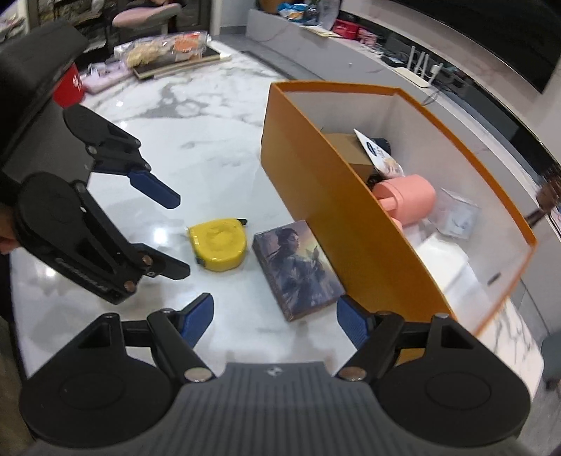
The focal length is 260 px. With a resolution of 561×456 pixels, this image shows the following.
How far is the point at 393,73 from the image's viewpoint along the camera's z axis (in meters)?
1.048

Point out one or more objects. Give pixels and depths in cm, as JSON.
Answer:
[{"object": "orange box", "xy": [354, 225], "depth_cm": 19.2}, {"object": "card box", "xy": [298, 267], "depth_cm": 23.3}]

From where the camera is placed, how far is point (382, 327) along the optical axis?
84 millimetres

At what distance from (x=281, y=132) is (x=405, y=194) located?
0.497 ft

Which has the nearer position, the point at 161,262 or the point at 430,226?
the point at 161,262

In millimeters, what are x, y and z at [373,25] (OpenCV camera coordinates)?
(621, -1361, 1195)

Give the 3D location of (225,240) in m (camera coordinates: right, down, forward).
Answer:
(-0.048, 0.004, 0.240)

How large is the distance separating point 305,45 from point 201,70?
4.463 feet

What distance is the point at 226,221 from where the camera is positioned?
0.253 meters

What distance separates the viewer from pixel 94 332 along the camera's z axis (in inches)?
2.51

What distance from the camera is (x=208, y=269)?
24.1cm

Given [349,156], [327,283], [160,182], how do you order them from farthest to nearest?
[349,156] → [327,283] → [160,182]

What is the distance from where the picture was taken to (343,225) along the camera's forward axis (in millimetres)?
205

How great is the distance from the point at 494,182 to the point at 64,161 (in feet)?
1.316

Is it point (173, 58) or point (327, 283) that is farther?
point (173, 58)

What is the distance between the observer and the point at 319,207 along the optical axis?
0.231m

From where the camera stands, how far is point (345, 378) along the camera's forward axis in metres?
0.054

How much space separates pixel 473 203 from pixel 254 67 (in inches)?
21.13
